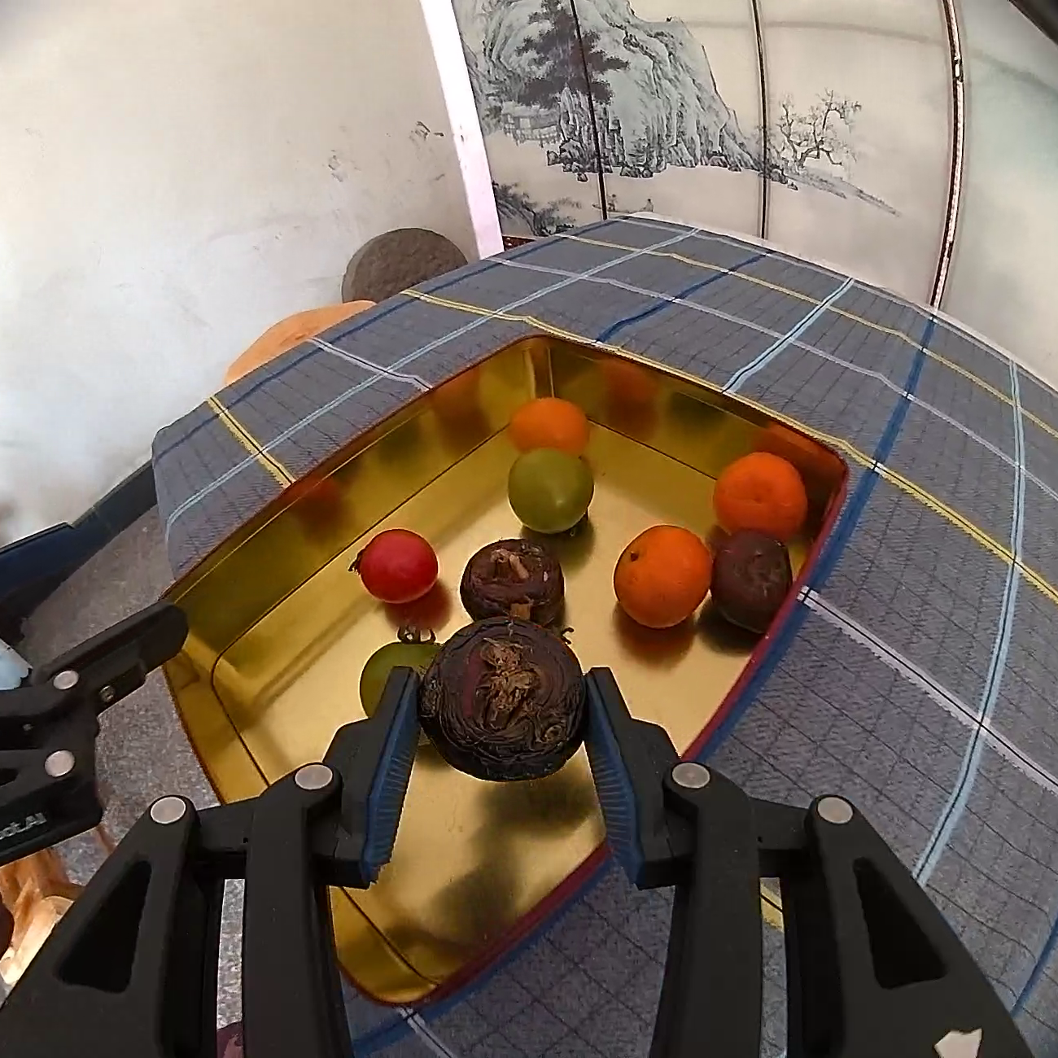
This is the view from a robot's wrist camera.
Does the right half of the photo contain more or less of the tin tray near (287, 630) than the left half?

Less.

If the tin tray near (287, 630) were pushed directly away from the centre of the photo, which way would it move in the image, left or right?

Left.

